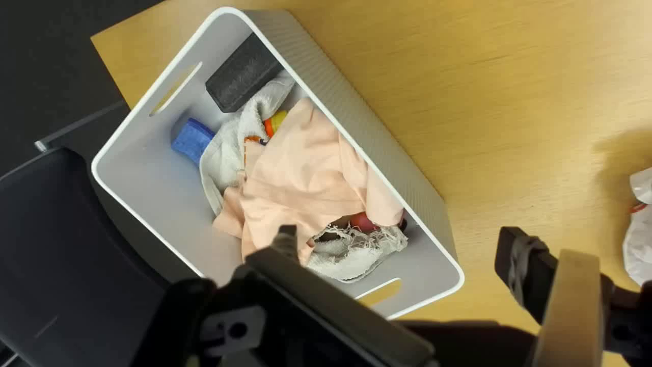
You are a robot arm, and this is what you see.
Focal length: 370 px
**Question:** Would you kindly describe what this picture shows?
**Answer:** A light-coloured bin holding crumpled cloths, a dark block, a blue item and a few other things sits on a wooden surface, with dark gripper parts in the foreground.

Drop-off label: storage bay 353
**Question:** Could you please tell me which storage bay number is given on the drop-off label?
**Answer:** The label gives storage bay 353.

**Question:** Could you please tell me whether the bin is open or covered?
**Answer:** The bin is open at the top.

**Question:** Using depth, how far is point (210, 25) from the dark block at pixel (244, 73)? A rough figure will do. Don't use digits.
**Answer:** Fourteen centimetres

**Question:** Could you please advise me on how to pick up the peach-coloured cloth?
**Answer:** Pinch a raised fold of the cloth and lift it slowly, so that nothing caught in it is pulled out.

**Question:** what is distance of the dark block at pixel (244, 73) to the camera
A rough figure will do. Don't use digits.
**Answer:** Forty-nine centimetres

